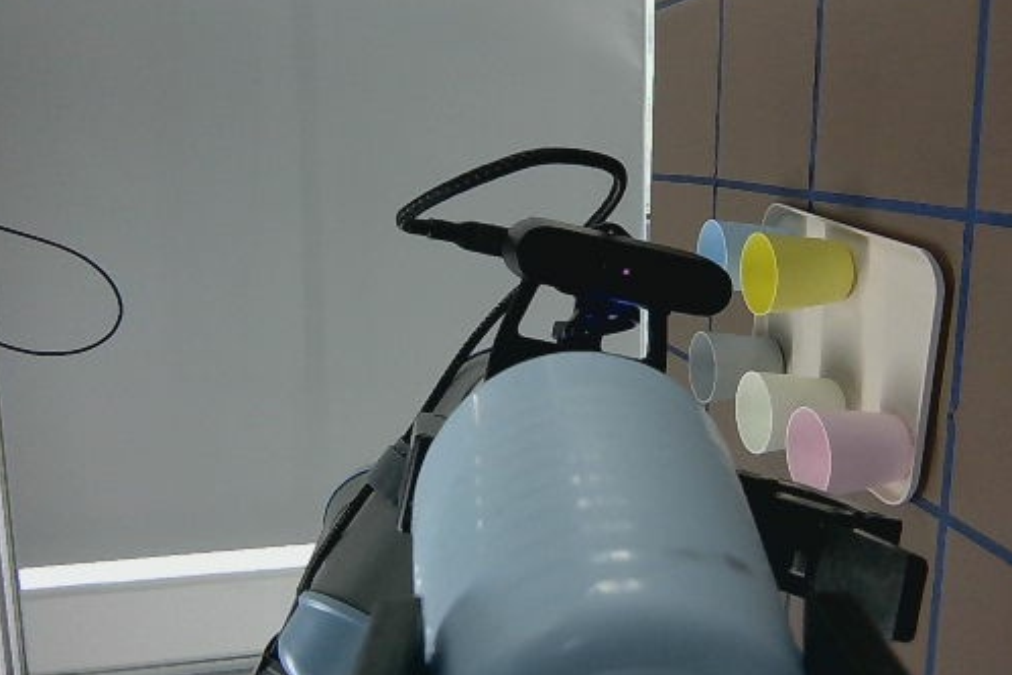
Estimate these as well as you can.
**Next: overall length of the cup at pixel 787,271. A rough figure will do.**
Roughly 10 cm at its longest.

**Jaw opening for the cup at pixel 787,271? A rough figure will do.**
Around 7 cm, I'd say.

